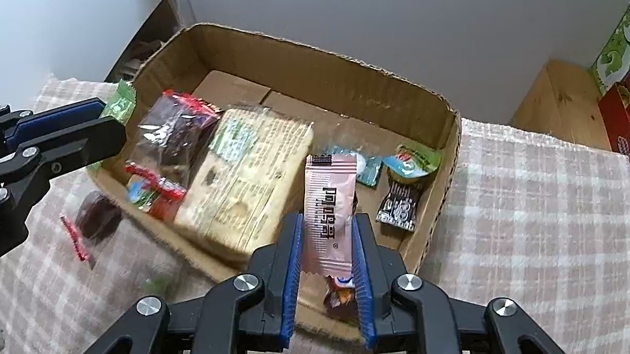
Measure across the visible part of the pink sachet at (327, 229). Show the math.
Actual size ≈ 5.1 cm
Endpoints: (326, 277), (331, 155)
Apparent size = sqrt((331 - 326)^2 + (277 - 155)^2) = 122 px
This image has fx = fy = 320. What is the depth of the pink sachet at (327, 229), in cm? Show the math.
Distance = focal length * actual size / apparent size = 320 * 5.1 / 122 = 13.4 cm
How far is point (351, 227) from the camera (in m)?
0.121
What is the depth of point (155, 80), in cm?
25.9
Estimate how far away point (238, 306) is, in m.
0.069
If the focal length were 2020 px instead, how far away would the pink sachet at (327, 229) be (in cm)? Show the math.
Distance = focal length * actual size / apparent size = 2020 * 5.1 / 122 = 84.4 cm
